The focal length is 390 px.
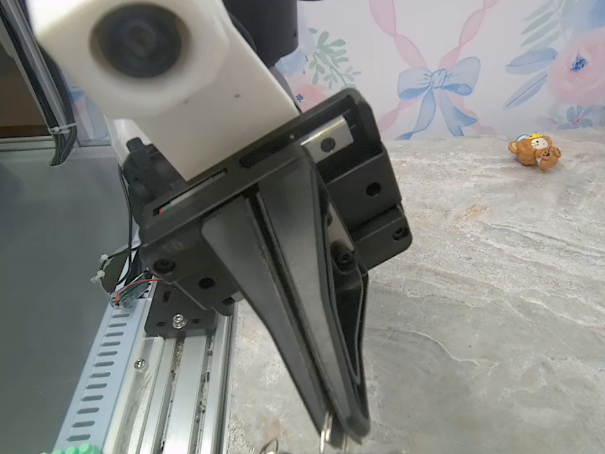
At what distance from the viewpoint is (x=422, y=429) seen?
1.012 ft

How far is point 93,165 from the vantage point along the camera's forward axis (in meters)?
0.666

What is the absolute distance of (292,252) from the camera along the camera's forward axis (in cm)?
12.7

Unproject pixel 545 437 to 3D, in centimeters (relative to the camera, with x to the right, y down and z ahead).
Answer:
(20.2, 16.3, 29.4)

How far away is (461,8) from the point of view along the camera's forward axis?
24.28 inches

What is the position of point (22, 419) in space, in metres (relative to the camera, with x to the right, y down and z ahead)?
(-0.239, 0.156, 0.349)

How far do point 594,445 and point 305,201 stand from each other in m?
0.332

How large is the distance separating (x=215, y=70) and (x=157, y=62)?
1.4 cm

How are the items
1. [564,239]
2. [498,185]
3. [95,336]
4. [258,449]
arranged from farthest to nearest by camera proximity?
[498,185], [564,239], [95,336], [258,449]

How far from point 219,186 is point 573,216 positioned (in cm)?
53.1

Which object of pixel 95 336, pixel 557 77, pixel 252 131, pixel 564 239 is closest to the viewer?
pixel 252 131

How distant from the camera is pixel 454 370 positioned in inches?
13.63

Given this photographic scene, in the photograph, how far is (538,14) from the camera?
0.624 metres

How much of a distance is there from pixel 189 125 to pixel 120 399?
300 millimetres

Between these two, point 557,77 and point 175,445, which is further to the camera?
point 557,77

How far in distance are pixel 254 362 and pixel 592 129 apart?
70.5cm

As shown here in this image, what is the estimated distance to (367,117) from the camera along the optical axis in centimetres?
15.4

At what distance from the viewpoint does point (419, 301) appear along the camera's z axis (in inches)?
16.20

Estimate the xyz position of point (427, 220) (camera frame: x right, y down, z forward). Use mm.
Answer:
(169, -7, 512)

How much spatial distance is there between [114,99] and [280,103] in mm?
61

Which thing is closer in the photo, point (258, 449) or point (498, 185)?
point (258, 449)

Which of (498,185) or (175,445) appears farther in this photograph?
(498,185)

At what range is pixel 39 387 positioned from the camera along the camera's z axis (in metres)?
0.371
